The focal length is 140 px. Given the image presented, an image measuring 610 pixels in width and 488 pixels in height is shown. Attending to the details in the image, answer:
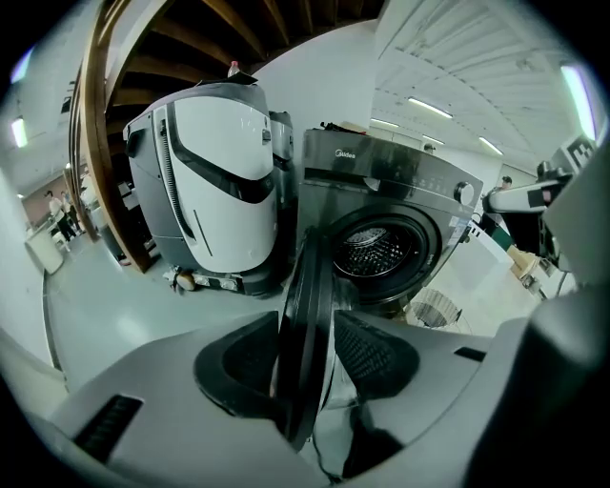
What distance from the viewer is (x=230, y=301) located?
87.1 centimetres

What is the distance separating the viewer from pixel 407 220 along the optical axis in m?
0.381

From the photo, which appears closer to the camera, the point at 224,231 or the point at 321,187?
the point at 321,187

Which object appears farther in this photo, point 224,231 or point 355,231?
point 224,231

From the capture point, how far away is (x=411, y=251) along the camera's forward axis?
1.657 feet

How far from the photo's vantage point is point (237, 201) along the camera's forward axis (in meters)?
0.540

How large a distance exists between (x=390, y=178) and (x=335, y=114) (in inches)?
65.11

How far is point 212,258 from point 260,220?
0.321 metres

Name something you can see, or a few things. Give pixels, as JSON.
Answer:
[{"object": "drum", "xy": [374, 250]}]

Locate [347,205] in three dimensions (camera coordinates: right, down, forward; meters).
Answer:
(0.117, -0.100, 0.386)

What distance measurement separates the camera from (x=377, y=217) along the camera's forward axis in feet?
1.299

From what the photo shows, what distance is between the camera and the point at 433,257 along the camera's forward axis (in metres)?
0.448

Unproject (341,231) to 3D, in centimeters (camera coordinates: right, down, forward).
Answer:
(11.3, -3.2, 43.9)

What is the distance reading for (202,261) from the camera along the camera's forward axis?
664 mm

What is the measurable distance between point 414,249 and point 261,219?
675 mm

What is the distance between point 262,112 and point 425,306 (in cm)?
162.4

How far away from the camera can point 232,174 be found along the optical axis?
482mm
